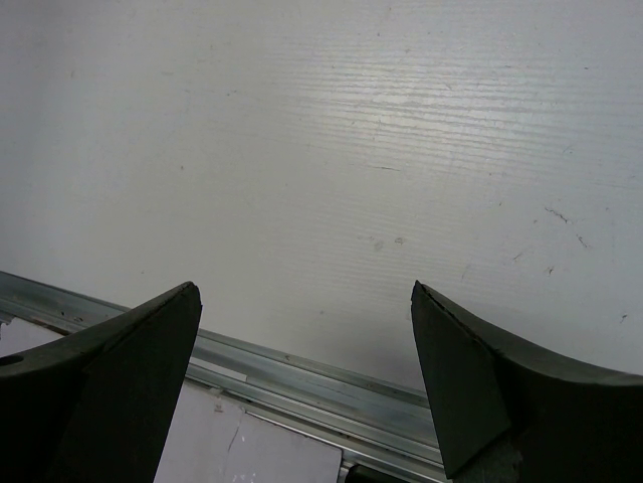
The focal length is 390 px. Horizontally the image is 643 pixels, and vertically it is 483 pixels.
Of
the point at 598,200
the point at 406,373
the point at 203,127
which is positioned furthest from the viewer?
the point at 203,127

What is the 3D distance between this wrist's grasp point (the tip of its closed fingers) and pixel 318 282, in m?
0.155

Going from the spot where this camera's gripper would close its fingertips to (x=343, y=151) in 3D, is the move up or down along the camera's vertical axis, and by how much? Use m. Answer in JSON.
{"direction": "up", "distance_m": 0.087}

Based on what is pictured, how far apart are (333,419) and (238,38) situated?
0.308 meters

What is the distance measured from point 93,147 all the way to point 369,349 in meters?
0.302

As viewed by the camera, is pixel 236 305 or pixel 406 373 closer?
pixel 406 373

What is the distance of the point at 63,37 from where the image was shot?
354 millimetres

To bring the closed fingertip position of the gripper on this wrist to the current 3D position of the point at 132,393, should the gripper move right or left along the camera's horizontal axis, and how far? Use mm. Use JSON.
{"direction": "left", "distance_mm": 41}

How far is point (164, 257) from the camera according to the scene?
0.344 metres

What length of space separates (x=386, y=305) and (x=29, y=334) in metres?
0.365

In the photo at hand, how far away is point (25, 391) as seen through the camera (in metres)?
0.062

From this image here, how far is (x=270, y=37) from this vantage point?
29.6 cm

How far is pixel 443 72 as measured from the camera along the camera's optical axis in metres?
0.263

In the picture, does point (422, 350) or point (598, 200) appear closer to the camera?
point (422, 350)

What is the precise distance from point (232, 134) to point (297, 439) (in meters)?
0.251

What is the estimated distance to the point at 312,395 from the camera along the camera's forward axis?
31.6 centimetres

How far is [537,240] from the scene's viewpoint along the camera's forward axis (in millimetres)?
256

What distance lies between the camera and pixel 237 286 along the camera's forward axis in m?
0.325

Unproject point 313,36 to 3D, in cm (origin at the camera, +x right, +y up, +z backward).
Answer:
(-0.6, 15.4, -28.6)

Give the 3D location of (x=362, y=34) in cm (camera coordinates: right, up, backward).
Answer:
(2.9, 15.0, -27.6)

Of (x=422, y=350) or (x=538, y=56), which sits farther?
(x=538, y=56)

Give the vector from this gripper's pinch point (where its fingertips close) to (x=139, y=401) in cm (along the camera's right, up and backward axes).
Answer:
(-4.1, -2.3, 4.9)

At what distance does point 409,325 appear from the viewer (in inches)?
11.27

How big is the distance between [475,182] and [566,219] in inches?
2.39

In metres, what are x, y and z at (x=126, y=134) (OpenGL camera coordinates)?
(-0.172, 0.099, -0.343)

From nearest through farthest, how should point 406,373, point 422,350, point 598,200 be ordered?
point 422,350 < point 598,200 < point 406,373

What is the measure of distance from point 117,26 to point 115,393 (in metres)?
0.358
